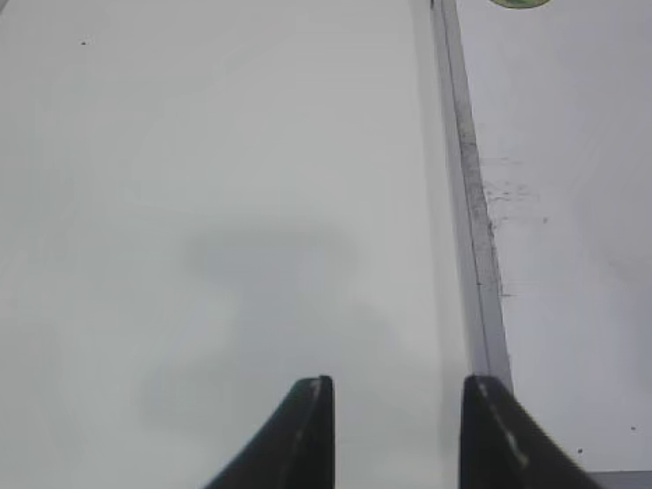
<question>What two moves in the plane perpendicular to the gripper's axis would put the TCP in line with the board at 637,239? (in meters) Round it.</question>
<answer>right by 0.14 m, down by 0.06 m</answer>
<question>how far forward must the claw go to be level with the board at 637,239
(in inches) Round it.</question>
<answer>approx. 10 in</answer>
